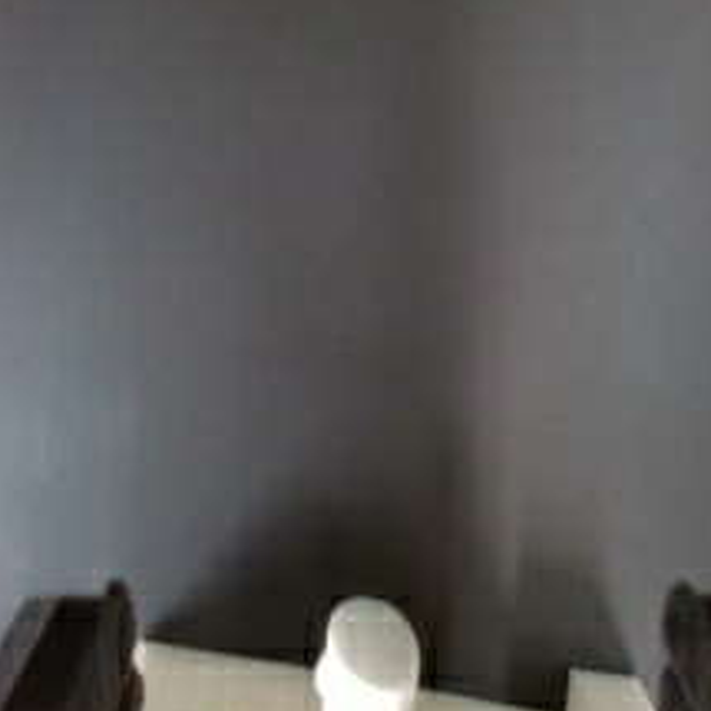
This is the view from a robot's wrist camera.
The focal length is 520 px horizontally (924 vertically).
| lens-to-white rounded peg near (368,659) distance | 0.11 metres. |
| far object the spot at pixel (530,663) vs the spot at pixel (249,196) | The spot at pixel (530,663). |
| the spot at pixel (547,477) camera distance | 0.14 metres. |
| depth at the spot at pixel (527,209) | 0.13 metres. |
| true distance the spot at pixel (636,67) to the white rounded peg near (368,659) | 0.10 metres. |
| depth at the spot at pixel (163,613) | 0.14 metres. |
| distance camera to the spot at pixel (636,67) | 0.13 metres. |
